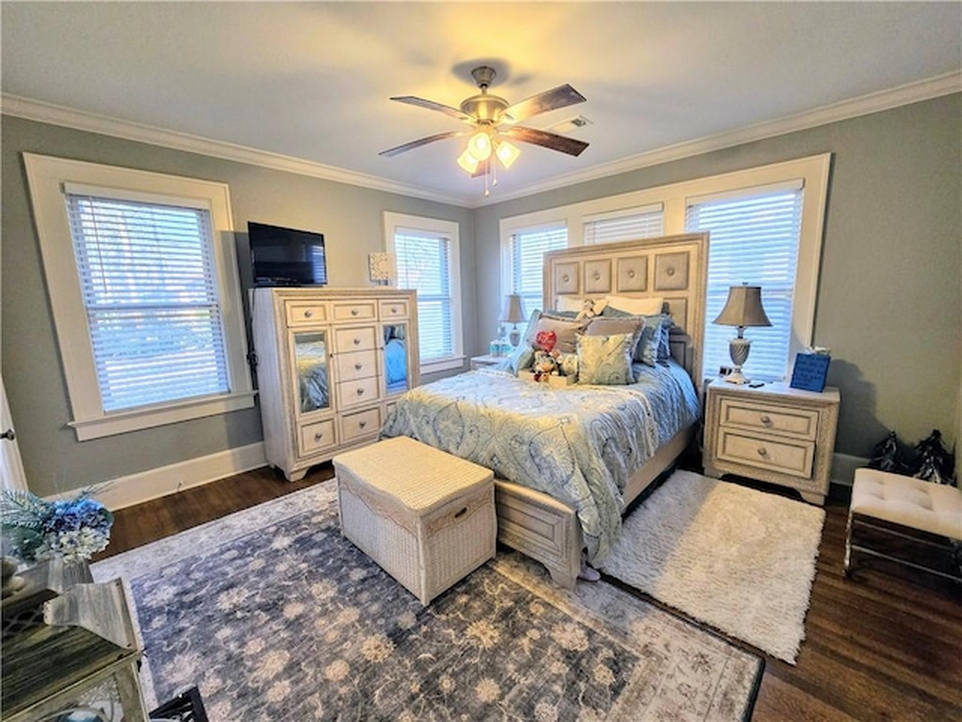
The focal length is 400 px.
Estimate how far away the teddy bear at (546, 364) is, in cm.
285.6
